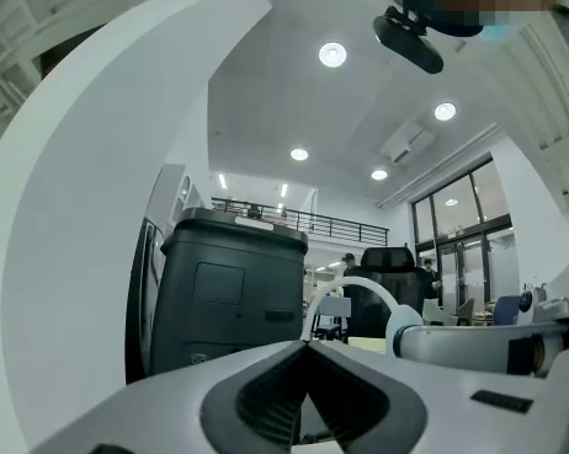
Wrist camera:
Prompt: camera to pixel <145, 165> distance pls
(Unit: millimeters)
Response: approx. 305 millimeters

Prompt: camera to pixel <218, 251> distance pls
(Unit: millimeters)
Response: approx. 588 millimeters

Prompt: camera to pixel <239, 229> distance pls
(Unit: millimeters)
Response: approx. 606 millimeters

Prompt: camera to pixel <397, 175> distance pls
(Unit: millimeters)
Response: approx. 5364 millimeters

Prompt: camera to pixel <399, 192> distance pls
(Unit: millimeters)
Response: approx. 5463 millimeters

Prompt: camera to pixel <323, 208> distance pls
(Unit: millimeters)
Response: approx. 6365 millimeters

